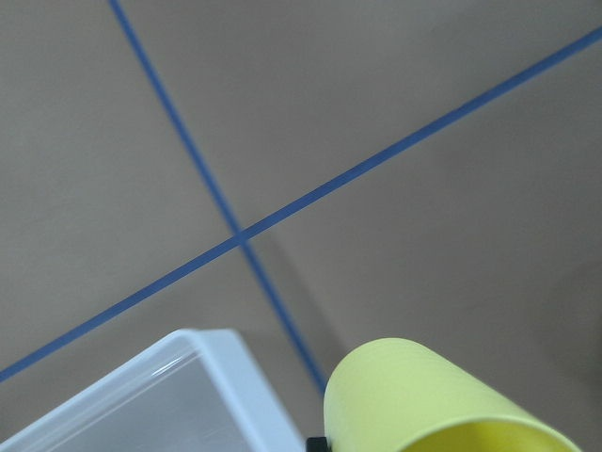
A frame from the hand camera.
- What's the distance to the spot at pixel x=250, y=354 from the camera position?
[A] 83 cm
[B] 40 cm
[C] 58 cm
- B
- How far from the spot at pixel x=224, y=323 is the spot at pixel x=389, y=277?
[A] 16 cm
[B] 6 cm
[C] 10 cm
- A
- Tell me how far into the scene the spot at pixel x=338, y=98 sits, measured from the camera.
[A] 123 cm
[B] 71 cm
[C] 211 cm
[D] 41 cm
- D
